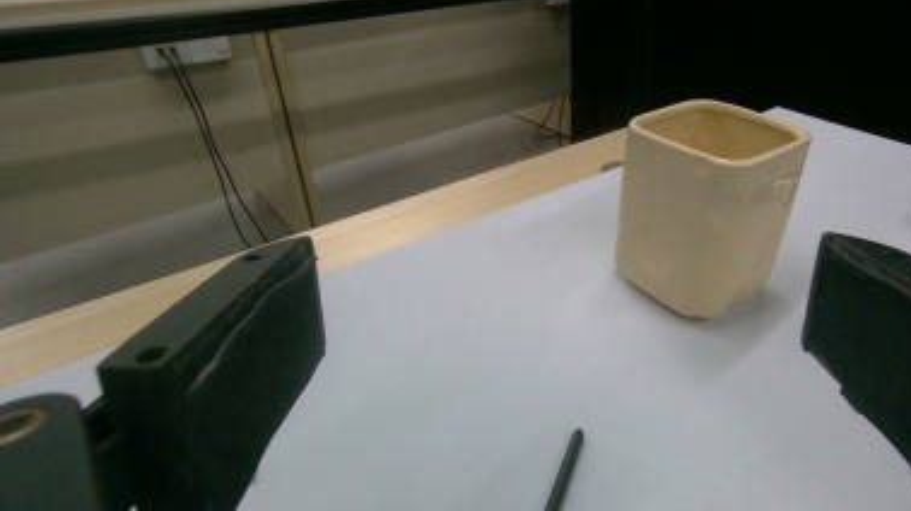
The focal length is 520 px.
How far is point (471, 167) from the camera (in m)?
1.989
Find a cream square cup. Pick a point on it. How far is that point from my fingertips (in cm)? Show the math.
Where the fingertips would meet: at (559, 252), depth ≈ 11.2 cm
Cream square cup: at (726, 244), depth ≈ 27.9 cm
Ahead = object depth - fingertip depth = 27.9 - 11.2 = 16.7 cm
Right of the fingertips ≈ 10.6 cm
Down from the fingertips ≈ 0.6 cm
Total distance = sqrt(ahead^2 + right^2 + down^2) = sqrt(16.7^2 + 10.6^2 + 0.6^2) = 19.8 cm
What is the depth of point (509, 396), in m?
0.271
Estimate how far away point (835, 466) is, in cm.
23.6
